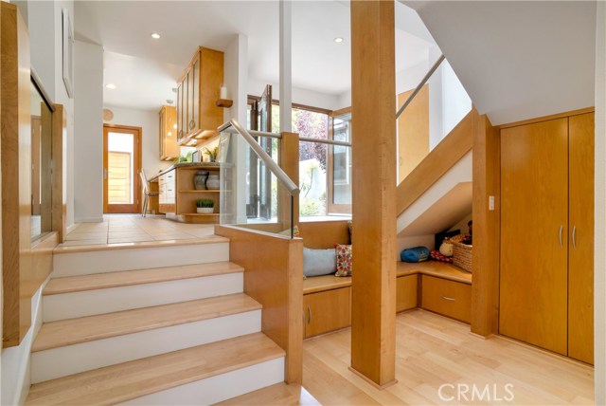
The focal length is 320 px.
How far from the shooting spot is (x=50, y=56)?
267cm

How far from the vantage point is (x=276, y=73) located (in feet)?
19.4

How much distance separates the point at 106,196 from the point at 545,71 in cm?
909

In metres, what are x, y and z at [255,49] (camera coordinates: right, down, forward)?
(-0.76, -2.41, 5.06)

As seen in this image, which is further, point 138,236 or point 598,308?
point 138,236

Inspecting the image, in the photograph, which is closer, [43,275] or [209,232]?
[43,275]

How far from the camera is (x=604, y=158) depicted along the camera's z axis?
1.07 metres

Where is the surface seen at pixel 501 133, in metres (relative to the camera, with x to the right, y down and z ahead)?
(1.71, -0.60, 2.76)

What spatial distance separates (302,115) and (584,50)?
524cm

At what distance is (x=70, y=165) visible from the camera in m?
3.85

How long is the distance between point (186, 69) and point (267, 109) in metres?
2.19

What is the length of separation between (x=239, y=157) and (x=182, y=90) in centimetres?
412

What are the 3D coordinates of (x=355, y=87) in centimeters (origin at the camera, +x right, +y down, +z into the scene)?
(35, -77, 215)

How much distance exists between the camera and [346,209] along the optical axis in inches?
164

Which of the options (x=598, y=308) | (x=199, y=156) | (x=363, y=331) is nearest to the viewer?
(x=598, y=308)

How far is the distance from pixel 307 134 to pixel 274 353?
18.5 feet

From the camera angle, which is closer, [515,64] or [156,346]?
[156,346]

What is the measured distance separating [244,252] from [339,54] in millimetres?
4174

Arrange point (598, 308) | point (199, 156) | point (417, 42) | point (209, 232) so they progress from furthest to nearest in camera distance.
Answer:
1. point (199, 156)
2. point (417, 42)
3. point (209, 232)
4. point (598, 308)

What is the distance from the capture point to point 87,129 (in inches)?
182

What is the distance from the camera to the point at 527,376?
2.14 metres

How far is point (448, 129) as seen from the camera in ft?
11.7

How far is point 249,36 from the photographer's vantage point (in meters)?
4.66
